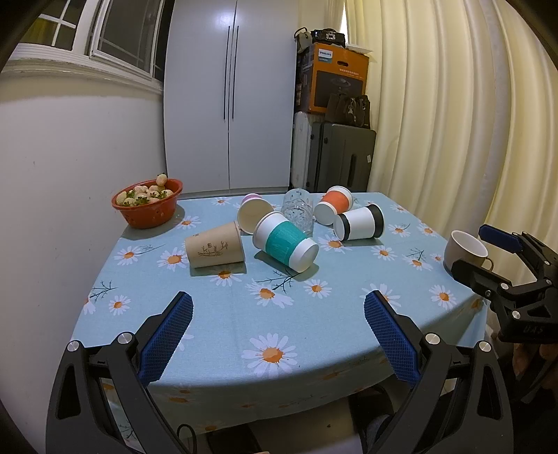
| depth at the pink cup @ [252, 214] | 41.9 cm |
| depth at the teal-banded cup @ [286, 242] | 32.6 cm |
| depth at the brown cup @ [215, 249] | 31.2 cm |
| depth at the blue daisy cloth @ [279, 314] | 26.9 cm |
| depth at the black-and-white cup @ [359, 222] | 40.3 cm |
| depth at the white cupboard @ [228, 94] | 131.9 cm |
